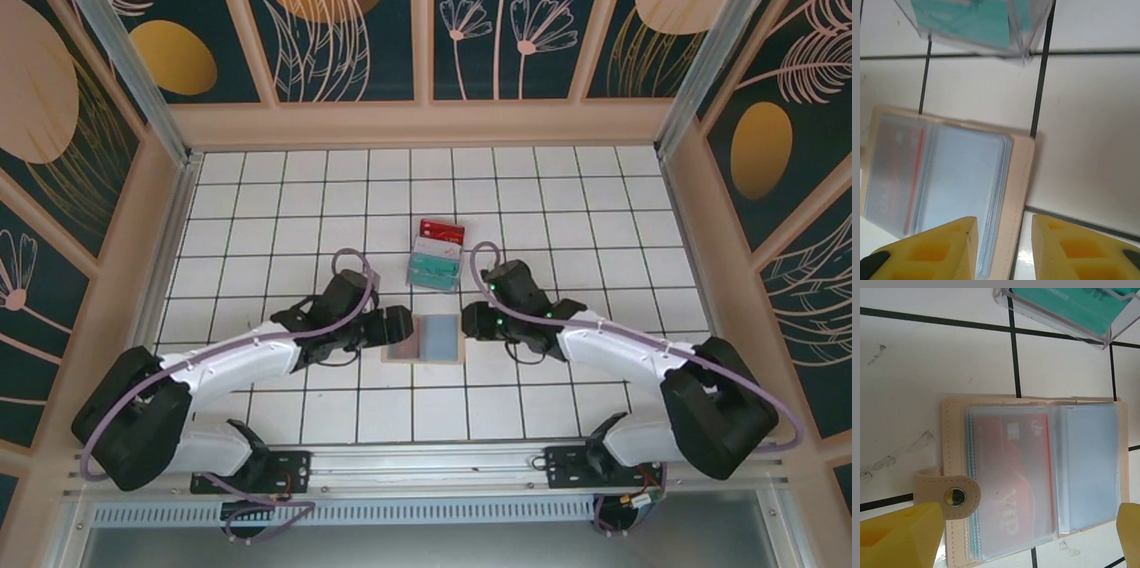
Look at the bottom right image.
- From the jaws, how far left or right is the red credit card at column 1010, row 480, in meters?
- 0.012 meters to the left
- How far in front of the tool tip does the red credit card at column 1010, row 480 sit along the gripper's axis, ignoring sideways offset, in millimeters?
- About 50 millimeters
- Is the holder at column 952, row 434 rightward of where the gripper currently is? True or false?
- False
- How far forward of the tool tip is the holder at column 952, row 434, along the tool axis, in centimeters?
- About 5.2 centimeters
